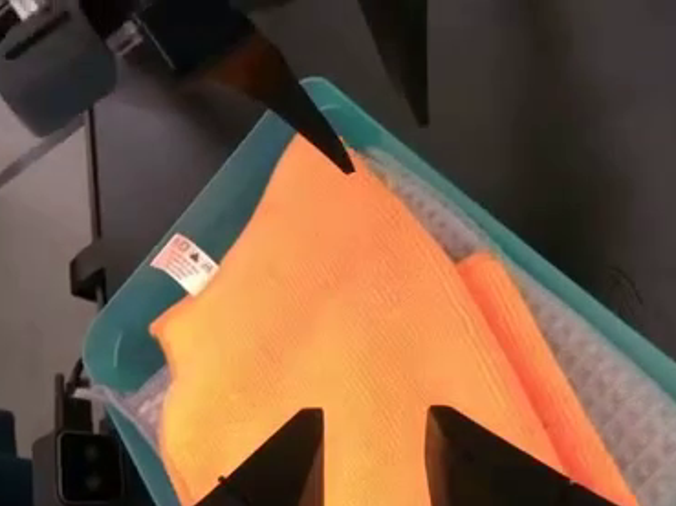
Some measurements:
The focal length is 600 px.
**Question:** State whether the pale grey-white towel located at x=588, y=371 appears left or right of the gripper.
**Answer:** right

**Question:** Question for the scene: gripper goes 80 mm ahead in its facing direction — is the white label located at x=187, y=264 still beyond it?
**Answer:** yes

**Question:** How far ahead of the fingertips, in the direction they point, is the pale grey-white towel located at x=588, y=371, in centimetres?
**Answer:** 9 cm

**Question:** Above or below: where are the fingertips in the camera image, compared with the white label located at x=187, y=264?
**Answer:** below

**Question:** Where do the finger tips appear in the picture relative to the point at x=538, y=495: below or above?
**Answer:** above

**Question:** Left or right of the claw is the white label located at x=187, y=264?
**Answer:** left

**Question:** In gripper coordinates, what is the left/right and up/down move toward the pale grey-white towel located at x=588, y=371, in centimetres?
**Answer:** 8 cm to the right, then 3 cm down

